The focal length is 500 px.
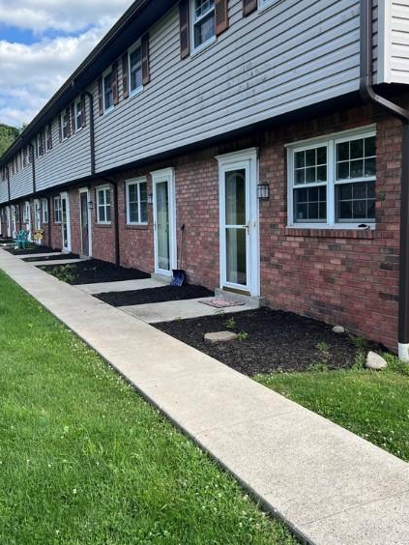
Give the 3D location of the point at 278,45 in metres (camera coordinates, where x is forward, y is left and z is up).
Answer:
(6.13, -0.92, 2.81)

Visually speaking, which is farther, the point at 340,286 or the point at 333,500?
the point at 340,286

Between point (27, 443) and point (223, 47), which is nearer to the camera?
point (27, 443)

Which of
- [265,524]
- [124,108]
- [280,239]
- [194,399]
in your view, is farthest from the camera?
[124,108]

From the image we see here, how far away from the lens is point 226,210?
883 cm

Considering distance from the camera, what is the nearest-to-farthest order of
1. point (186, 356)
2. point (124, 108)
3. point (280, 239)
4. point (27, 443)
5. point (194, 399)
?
point (27, 443) < point (194, 399) < point (186, 356) < point (280, 239) < point (124, 108)

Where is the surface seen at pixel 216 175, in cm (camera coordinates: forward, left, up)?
(911, -21, 177)

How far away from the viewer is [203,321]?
7191mm

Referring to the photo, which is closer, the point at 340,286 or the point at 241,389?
the point at 241,389

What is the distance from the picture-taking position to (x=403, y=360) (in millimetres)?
4952

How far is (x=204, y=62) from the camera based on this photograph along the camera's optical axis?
8161mm

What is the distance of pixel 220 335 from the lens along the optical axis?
6.16 metres

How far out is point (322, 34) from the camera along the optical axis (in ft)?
17.5

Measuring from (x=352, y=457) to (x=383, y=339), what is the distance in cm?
250

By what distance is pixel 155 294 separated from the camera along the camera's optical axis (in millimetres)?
9752

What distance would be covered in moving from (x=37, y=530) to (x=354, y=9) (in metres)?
5.03

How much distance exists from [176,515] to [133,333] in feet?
13.0

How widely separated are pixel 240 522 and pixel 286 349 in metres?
3.17

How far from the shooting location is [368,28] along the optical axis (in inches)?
181

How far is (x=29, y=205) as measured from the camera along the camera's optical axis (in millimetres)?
29942

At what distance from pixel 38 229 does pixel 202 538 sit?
26.7m

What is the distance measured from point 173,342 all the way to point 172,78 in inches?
222

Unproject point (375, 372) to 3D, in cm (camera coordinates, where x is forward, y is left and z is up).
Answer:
(476, -162, -95)
